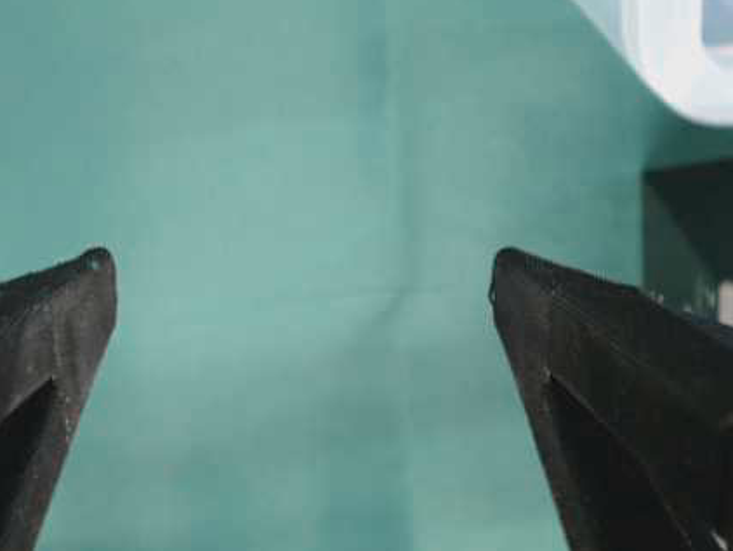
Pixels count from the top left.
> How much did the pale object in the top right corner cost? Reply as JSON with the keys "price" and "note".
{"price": null, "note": "The photo doesn't show what it cost, so I can't tell."}
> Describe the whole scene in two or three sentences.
Two dark gripper fingers reach in from the left and right over a creased, blue-green surface. A pale, rounded object is partly visible in the top right corner, with a dark, boxy object below it at the right edge. The area between the fingers holds no objects.
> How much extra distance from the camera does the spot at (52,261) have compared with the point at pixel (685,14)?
18.5 centimeters
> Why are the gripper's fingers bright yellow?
They aren't yellow; the gripper's fingers are black.
